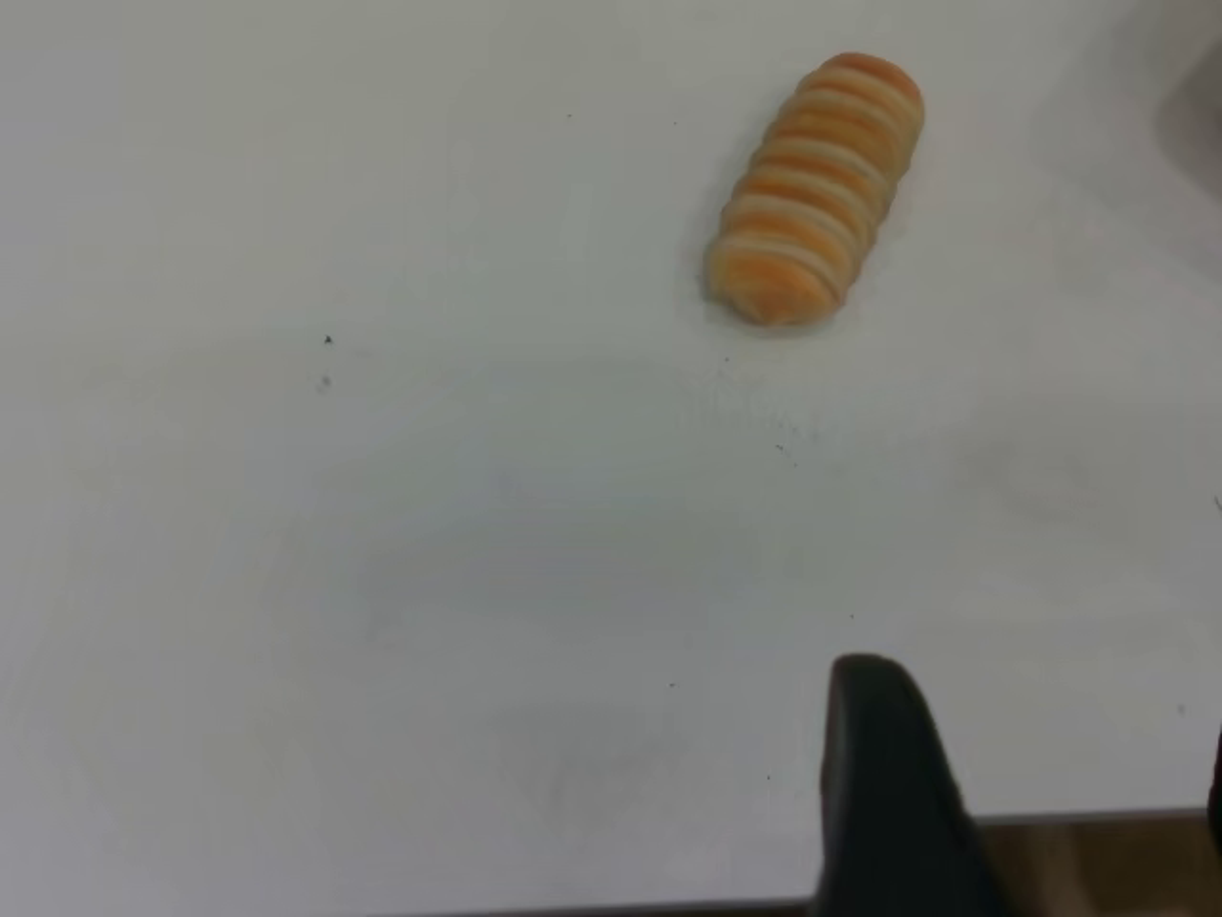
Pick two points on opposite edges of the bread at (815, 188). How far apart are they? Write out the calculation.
Actual span ≈ 6.3 cm
Edge pixels: (752, 157), (878, 220)
Span in pixels = √((878 - 752)² + (220 - 157)²) = 141 px
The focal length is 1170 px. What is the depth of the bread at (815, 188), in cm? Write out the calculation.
Distance from the camera = focal length × actual span / span in pixels = 1170 × 6.3 / 141 = 52.3 cm
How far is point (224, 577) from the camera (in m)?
0.447
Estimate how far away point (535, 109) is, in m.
0.565
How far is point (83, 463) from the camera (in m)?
0.466
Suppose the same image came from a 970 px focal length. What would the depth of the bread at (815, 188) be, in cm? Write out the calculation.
Distance from the camera = focal length × actual span / span in pixels = 970 × 6.3 / 141 = 43.3 cm
